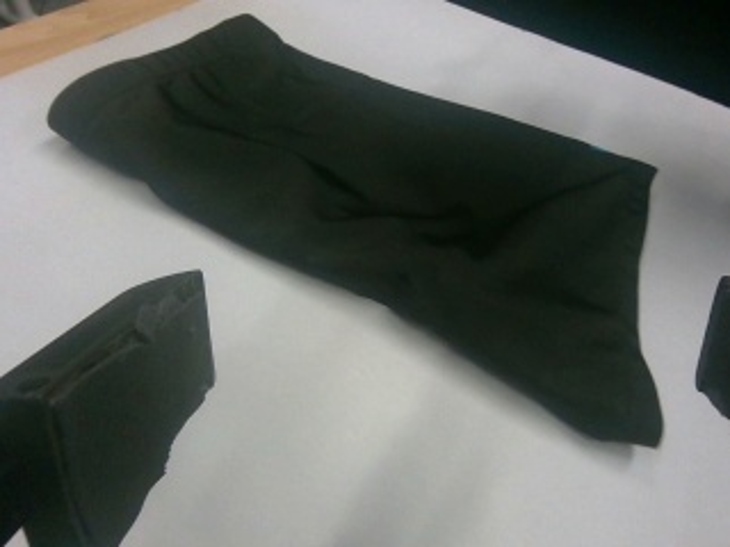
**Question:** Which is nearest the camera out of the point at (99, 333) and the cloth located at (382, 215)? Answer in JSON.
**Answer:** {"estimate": "point at (99, 333)"}

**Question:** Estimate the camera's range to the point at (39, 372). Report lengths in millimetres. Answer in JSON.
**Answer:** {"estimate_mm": 61}

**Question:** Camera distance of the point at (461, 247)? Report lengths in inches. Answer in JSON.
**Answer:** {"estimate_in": 10.7}

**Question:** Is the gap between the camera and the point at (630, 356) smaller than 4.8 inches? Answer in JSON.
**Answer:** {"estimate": false}

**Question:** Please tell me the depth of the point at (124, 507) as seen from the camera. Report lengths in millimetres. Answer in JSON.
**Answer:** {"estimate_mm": 69}

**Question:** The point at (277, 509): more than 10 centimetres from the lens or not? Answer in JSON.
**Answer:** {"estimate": true}

